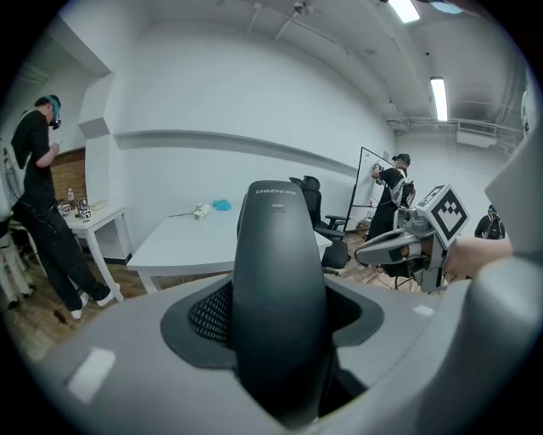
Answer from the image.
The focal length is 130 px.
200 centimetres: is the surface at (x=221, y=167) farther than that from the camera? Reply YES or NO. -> NO
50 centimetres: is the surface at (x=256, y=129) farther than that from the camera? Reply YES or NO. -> YES
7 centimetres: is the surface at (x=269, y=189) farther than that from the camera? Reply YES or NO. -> YES
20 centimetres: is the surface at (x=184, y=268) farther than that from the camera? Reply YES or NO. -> YES
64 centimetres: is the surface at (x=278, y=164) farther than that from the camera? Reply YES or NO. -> YES
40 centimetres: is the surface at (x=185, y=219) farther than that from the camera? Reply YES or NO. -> YES
